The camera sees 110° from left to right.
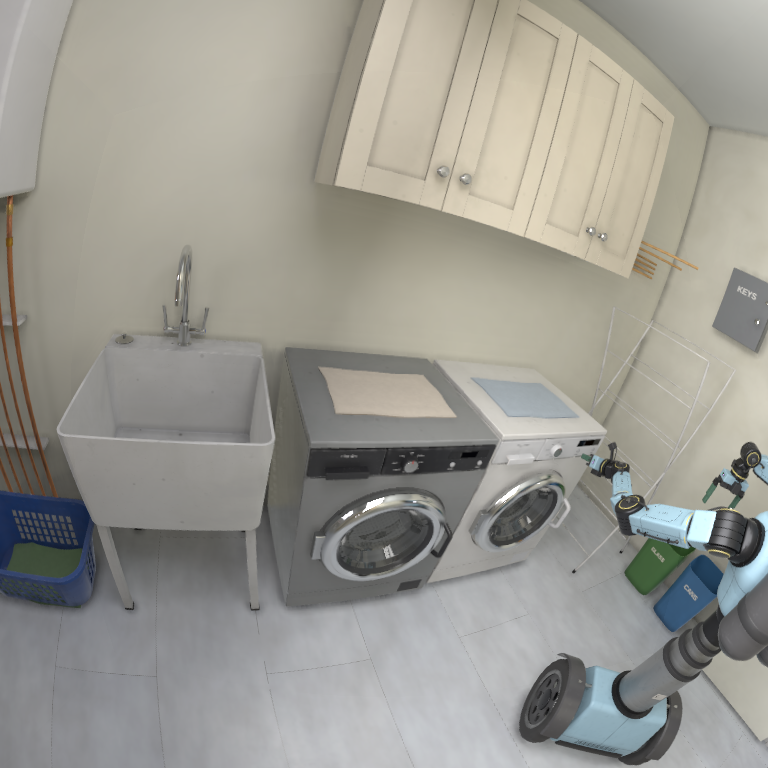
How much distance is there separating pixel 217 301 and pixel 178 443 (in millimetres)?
629

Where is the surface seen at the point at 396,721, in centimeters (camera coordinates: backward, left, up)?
(-102.7, -4.3, -116.3)

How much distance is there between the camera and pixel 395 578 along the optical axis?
146.0cm

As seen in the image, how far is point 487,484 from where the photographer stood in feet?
4.444

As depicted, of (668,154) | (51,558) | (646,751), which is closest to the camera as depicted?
(646,751)

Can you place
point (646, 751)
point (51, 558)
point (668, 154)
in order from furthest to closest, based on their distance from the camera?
point (668, 154) → point (51, 558) → point (646, 751)

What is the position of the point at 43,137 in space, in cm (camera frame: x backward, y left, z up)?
(-76.3, 109.2, 79.0)

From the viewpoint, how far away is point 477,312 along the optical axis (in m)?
1.652

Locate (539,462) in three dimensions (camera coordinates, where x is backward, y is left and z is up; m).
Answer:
(-1.402, -0.585, -0.295)

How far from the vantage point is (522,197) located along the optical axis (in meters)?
1.085

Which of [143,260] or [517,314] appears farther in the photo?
[517,314]

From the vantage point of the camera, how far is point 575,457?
1484 mm

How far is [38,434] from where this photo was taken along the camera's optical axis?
1.169 m

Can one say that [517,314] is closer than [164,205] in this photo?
No

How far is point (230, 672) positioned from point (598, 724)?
4.108 ft

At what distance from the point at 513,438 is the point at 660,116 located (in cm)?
142.2

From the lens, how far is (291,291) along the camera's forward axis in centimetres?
135.2

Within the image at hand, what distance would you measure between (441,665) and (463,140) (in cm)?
179.2

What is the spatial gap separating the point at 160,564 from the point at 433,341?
148.7 centimetres

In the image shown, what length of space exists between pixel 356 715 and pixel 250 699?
362 mm

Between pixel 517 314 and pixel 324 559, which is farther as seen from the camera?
pixel 517 314

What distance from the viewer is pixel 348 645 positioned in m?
1.277

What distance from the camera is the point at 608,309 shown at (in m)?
1.918
